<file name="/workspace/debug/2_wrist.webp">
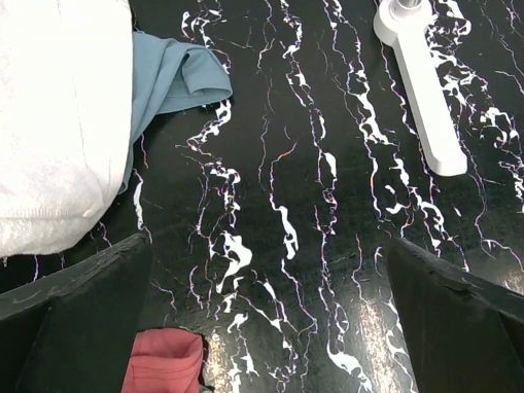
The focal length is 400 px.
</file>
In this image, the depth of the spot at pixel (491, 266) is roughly 37.3 centimetres.
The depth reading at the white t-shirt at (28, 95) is 34.7 centimetres.
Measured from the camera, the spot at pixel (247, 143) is 41.7 centimetres away.
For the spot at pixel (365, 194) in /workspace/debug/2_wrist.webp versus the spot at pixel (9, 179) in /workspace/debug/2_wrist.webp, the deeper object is the spot at pixel (365, 194) in /workspace/debug/2_wrist.webp.
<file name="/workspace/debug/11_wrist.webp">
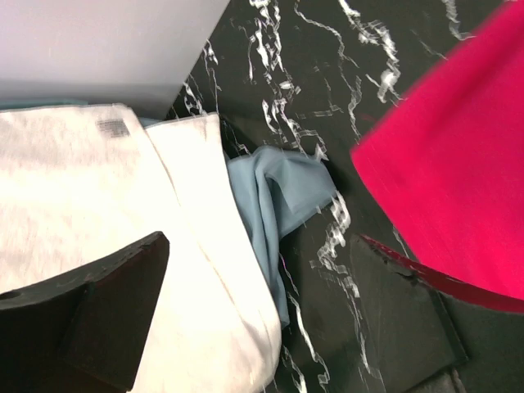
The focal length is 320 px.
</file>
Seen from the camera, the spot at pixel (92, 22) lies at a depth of 31.0 centimetres.
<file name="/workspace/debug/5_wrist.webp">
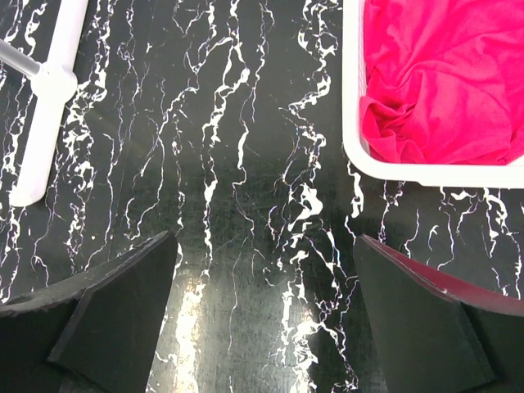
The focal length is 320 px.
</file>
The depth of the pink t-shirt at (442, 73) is 30.0 centimetres.
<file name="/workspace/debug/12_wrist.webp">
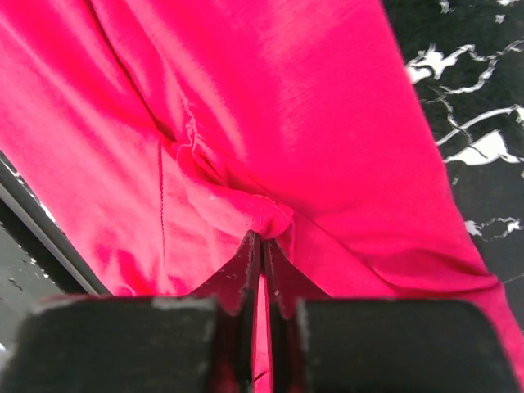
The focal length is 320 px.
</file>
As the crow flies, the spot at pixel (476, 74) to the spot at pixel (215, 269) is 15.8 centimetres.
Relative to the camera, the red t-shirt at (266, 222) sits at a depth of 14.8 centimetres.
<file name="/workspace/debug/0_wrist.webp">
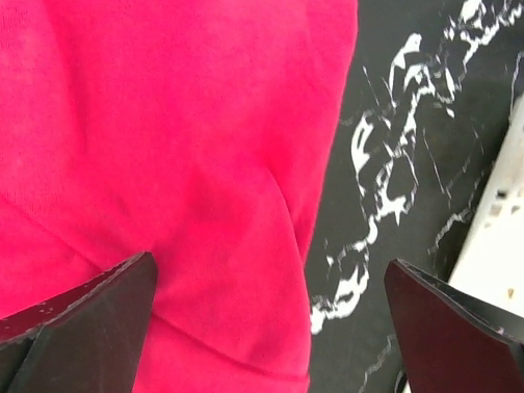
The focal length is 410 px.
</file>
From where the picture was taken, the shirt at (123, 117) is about 14.0 centimetres away.
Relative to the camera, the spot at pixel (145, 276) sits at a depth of 13.8 centimetres.
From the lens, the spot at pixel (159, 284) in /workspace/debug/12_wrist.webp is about 21.3 centimetres away.
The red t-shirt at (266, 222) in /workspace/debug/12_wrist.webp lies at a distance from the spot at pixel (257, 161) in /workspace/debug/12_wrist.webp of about 3.0 centimetres.
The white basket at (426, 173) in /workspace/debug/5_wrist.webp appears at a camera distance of 25.6 centimetres.
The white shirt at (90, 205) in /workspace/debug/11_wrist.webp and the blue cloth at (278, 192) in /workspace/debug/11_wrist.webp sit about 19.3 centimetres from each other.
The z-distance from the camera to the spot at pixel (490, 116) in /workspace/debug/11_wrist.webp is 17.9 centimetres.
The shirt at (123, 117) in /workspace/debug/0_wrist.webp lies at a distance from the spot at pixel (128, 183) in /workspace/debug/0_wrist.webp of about 2.2 centimetres.
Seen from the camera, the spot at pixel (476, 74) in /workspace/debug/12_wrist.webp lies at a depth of 13.1 centimetres.
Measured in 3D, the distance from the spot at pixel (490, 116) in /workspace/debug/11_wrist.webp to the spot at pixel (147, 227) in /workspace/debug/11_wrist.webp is 30.7 centimetres.
